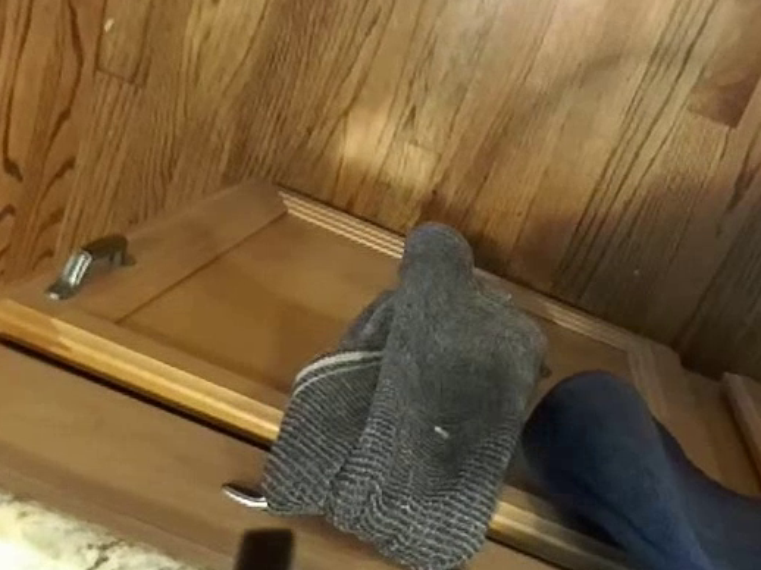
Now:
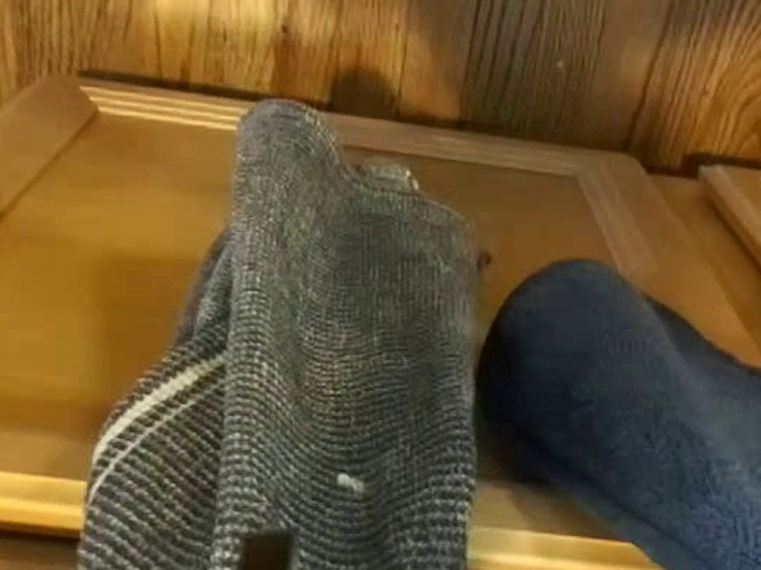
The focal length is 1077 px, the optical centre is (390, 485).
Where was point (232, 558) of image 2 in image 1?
[375, 434]
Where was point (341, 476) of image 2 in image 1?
[436, 427]
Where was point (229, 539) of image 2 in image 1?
[371, 432]
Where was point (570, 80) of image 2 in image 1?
[641, 286]
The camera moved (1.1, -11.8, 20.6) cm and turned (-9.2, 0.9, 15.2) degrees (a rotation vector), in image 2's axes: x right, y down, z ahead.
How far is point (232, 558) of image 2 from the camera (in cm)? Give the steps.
Same point in image 1: (375, 434)
Lens distortion: small
Without the rotation = (375, 434) rotated by (9.2, -0.9, -15.2) degrees = (321, 268)
Shift in y = 268 - 558 = -290 px
Pixels from centre = 268 - 485 = -217 px
Depth = (focal length * move down - pixels from centre * move ahead) / shift = (1077 * (-11.8) - (-217) * 20.6) / (-290) = (-12708.6 - (-4470.2)) / (-290) = -8238.4 / (-290) = 28.4 cm
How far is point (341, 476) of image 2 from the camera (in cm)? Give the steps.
Same point in image 1: (436, 427)
Lens distortion: small
Without the rotation = (436, 427) rotated by (9.2, -0.9, -15.2) degrees = (380, 245)
Shift in y = 245 - 476 = -231 px
Pixels from centre = 245 - 485 = -240 px
Depth = (focal length * move down - pixels from centre * move ahead) / shift = (1077 * (-11.8) - (-240) * 20.6) / (-231) = (-12708.6 - (-4944)) / (-231) = -7764.6 / (-231) = 33.6 cm
